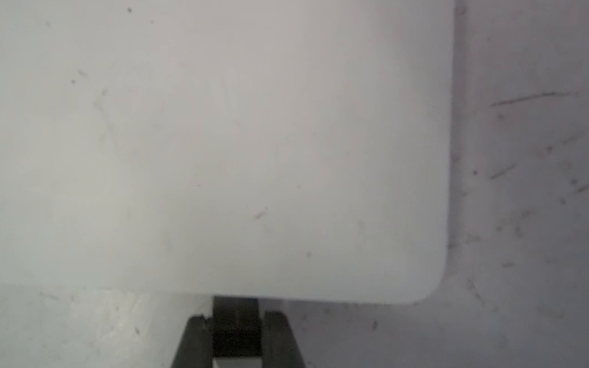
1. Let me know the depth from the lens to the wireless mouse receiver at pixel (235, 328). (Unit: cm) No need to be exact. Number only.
10
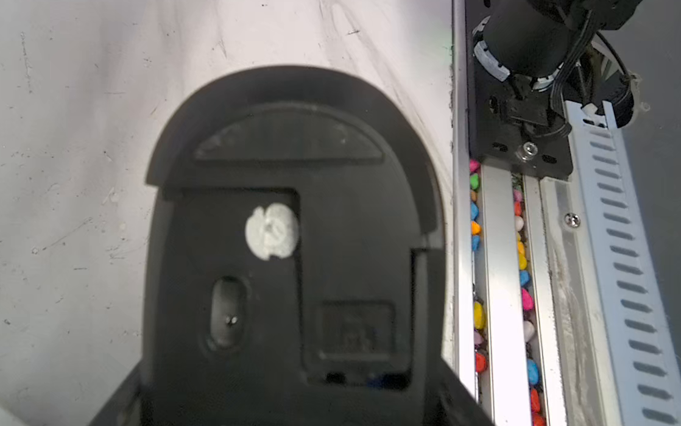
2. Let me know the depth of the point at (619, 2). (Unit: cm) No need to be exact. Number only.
24
